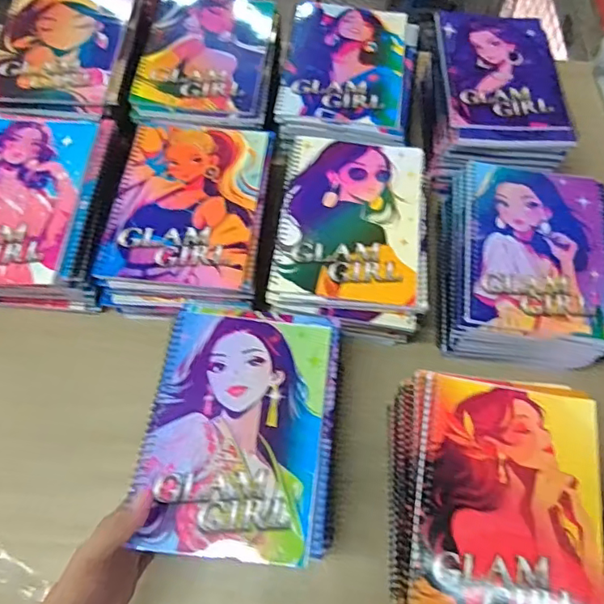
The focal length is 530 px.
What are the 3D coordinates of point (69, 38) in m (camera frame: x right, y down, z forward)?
(-0.295, -0.338, 0.669)

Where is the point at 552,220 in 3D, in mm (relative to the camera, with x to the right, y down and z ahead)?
(280, -91, 566)

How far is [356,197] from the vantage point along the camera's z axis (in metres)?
0.571

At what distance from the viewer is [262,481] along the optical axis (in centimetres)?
46.1

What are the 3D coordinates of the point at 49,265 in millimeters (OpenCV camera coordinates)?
(-248, -38, 542)

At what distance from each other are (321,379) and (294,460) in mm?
73

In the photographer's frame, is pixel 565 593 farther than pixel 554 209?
No

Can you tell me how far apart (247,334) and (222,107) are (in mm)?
295

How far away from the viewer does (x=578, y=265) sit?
1.776ft

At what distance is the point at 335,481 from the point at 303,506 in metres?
0.132

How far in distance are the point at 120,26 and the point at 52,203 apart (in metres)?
0.278

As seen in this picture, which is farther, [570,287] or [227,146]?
[227,146]

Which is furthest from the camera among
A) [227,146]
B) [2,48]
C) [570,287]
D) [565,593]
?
[2,48]

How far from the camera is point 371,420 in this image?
597 mm

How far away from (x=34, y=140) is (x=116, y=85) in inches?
4.73

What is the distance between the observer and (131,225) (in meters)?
0.559

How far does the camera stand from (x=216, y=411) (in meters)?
0.483

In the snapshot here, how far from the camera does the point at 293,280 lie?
53.4cm

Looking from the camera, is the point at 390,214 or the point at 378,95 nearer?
the point at 390,214

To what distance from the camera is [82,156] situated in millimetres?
590

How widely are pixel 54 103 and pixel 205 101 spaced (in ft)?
0.583

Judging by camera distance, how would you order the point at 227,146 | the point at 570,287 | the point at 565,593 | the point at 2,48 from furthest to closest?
the point at 2,48, the point at 227,146, the point at 570,287, the point at 565,593

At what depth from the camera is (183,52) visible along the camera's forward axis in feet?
2.164
